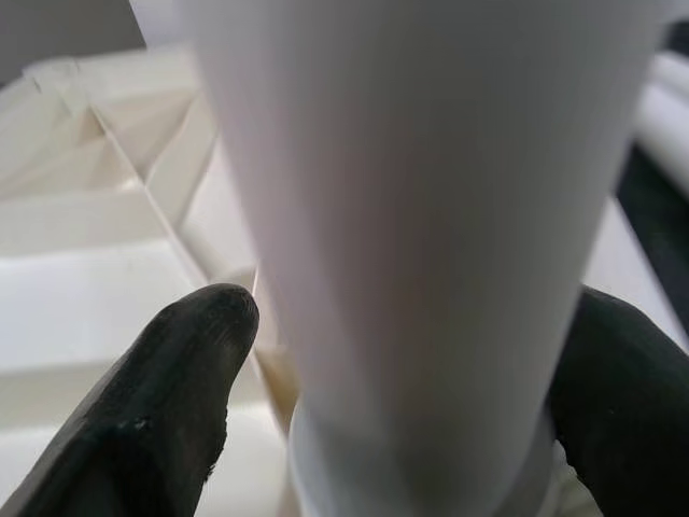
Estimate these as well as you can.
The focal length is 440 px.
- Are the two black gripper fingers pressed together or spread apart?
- They're spread apart, one on each side.
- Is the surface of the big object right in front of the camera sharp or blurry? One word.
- Blurry
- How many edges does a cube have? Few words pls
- 12 edges
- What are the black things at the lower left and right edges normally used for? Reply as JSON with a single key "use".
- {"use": "gripping and holding objects"}
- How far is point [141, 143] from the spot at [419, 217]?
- 0.28 m
